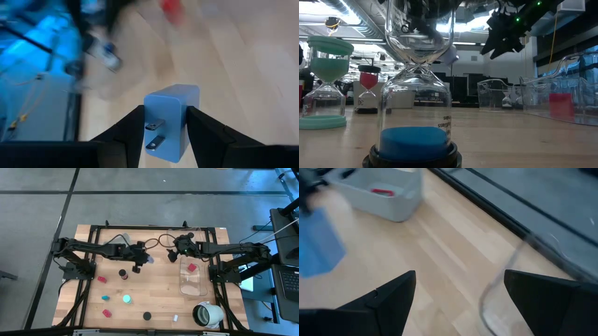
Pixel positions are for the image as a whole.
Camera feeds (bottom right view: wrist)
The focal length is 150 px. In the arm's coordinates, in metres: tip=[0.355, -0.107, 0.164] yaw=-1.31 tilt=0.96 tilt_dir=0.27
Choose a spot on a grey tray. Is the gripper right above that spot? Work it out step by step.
Grey tray: pixel (383, 189)
Spot straight below the gripper: (456, 322)
Gap right in the picture: about -0.205 m
Gap up in the picture: about 0.356 m
Picture right, in the arm's axes = (cos(yaw), sin(yaw)) = (cos(-1.31), sin(-1.31)) = (0.258, -0.966)
Picture up, in the arm's axes = (-sin(yaw), cos(yaw)) = (0.966, 0.258)
Move = gap right * picture right + gap up * picture up = -0.205 * (0.258, -0.966) + 0.356 * (0.966, 0.258) = (0.291, 0.290) m
Goal = tip + move = (0.355, -0.107) + (0.291, 0.290) = (0.646, 0.183) m
Distance to move = sqrt(0.291^2 + 0.290^2) = 0.411 m
Lined up (within 0.02 m)? 0.411 >= 0.02, so no
